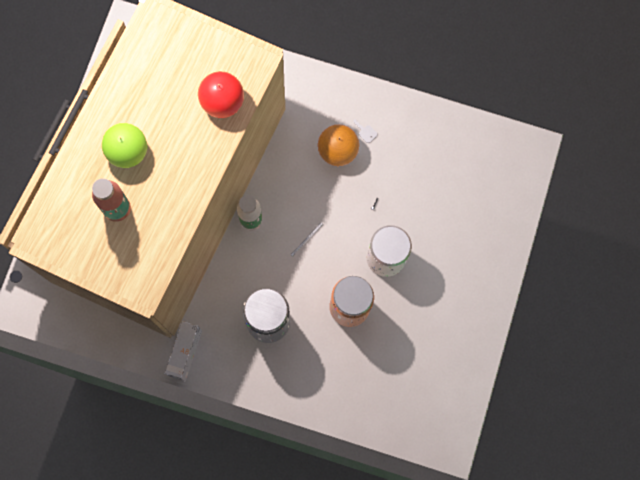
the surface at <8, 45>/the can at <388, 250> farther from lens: The surface at <8, 45>
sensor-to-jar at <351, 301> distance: 1.7 m
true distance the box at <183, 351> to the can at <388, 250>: 0.4 m
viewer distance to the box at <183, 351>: 1.8 m
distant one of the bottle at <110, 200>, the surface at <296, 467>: The surface at <296, 467>
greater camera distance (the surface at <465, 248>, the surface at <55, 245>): The surface at <465, 248>
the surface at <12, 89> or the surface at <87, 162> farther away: The surface at <12, 89>
